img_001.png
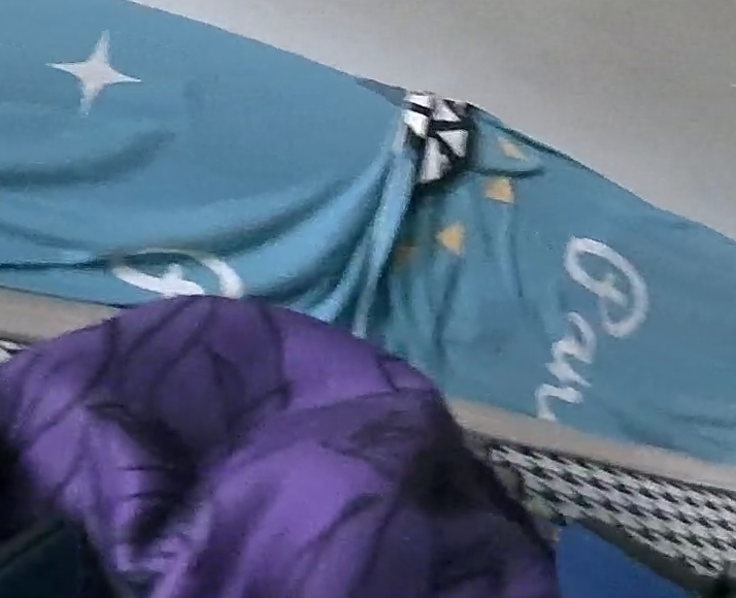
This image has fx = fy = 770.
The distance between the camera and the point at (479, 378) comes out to 50.6 cm.
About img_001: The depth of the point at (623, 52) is 54.5 cm.
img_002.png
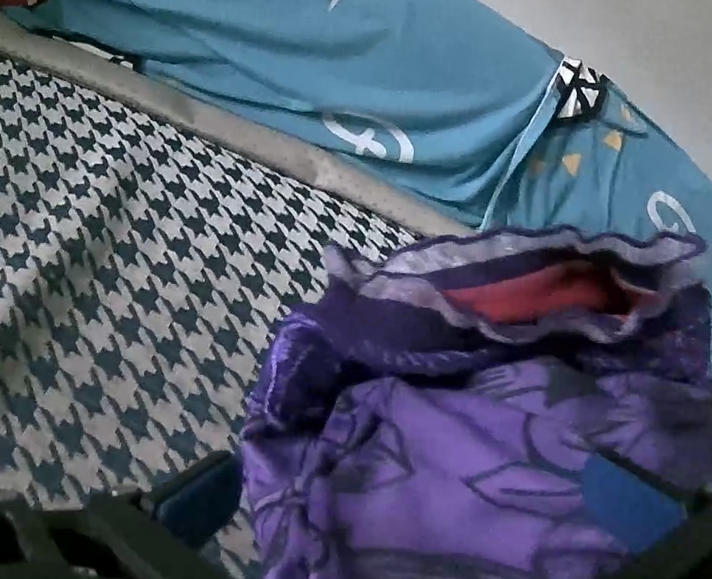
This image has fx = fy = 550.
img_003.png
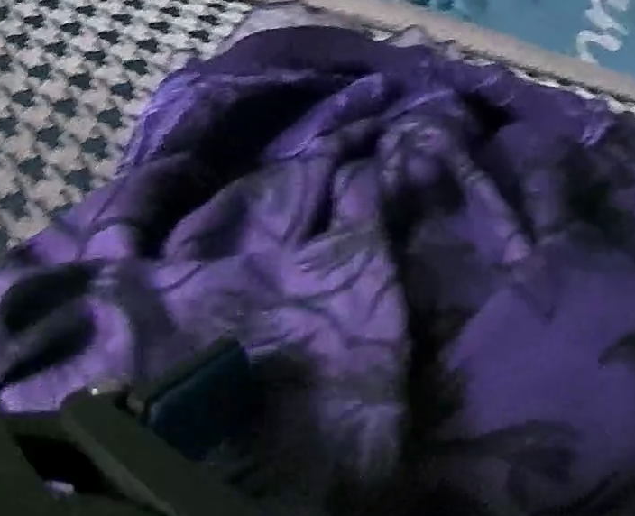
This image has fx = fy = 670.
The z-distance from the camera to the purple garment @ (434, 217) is 20.8 cm.
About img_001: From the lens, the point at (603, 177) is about 53.1 cm away.
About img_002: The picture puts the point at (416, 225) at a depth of 42.9 cm.
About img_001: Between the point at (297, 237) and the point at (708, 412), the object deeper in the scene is the point at (708, 412).
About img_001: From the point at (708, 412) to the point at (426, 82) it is 34.2 cm.
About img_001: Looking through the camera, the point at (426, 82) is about 52.5 cm away.
